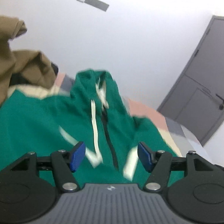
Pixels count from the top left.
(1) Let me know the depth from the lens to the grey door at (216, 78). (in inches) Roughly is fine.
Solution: ~56in
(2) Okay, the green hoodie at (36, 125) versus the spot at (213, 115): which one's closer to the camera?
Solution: The green hoodie at (36, 125)
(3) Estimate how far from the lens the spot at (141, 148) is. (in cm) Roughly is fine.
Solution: ~13cm
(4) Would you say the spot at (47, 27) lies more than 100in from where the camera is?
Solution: No
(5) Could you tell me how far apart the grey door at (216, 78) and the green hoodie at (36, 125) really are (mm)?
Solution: ~1933mm
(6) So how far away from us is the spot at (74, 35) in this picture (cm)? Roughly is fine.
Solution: ~146cm
